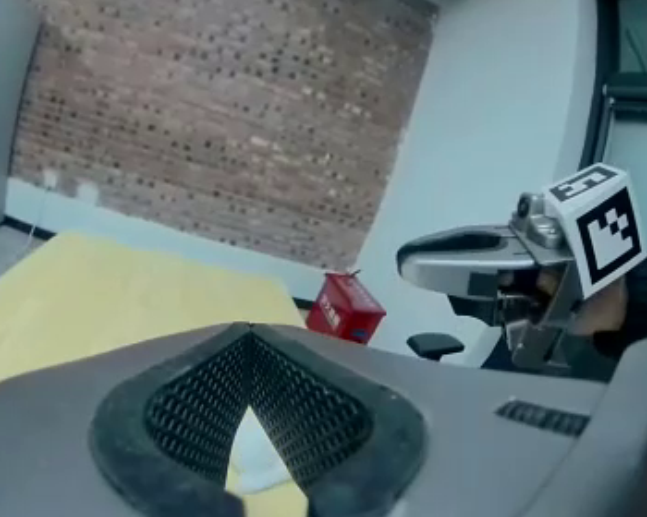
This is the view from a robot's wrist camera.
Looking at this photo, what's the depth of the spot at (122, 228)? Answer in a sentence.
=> From the lens, the spot at (122, 228) is about 1.49 metres away.
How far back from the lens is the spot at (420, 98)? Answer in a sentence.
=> The z-distance from the camera to the spot at (420, 98) is 1.79 metres.
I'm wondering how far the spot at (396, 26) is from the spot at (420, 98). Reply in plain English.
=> Straight-line distance, the spot at (420, 98) to the spot at (396, 26): 0.53 metres.
